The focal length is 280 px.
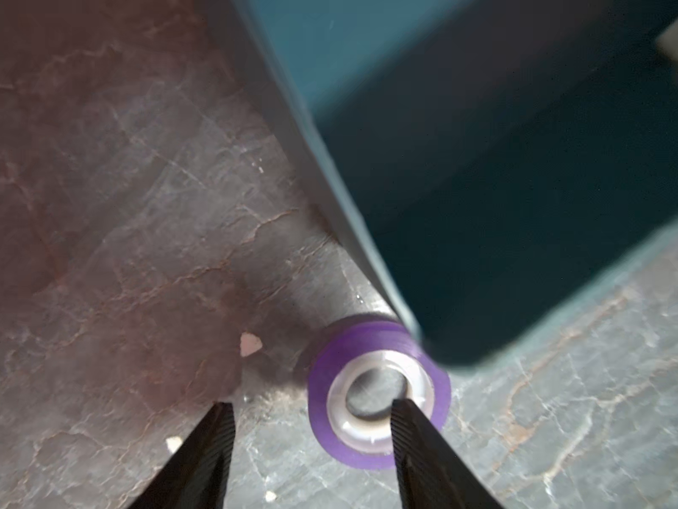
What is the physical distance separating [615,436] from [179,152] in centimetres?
20.7

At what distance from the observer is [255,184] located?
9.3 centimetres

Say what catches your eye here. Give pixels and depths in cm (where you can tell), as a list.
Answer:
- drawer [292,53]
- purple roll [325,396]: 10.3 cm

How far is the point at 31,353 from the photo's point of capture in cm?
9.1

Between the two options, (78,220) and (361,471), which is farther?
(361,471)

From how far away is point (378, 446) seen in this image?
11.1 cm

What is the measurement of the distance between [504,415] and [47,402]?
0.583ft

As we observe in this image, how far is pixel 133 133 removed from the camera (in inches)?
3.31

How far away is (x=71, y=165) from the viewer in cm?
8.3

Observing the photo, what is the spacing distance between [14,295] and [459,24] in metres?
0.168

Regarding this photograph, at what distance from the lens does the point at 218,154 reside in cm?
8.9

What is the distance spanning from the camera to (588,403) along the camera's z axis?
131 millimetres

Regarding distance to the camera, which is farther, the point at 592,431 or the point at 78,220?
the point at 592,431

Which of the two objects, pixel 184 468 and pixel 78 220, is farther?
pixel 78 220

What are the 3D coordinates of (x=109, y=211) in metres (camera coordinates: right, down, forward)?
(-0.076, -0.013, 0.087)

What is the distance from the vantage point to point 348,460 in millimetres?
109

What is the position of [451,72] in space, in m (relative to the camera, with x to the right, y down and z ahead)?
(0.035, -0.054, 0.094)

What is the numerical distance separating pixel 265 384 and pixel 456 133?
4.23 inches
